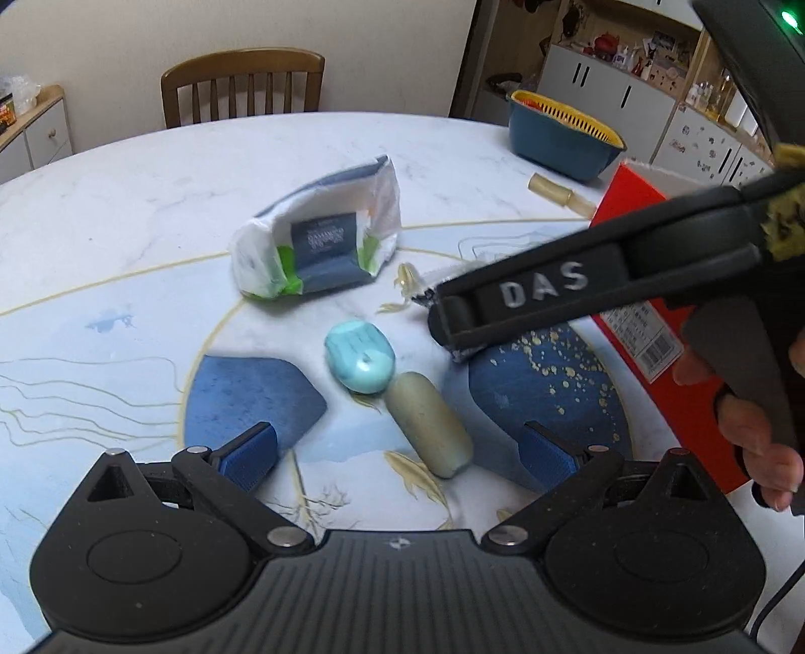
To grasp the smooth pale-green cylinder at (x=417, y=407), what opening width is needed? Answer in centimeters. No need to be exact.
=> 2 centimetres.
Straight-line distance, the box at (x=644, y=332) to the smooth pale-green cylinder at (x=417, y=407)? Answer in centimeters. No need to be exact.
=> 17 centimetres.
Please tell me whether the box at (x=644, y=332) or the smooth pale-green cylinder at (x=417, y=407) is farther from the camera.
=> The box.
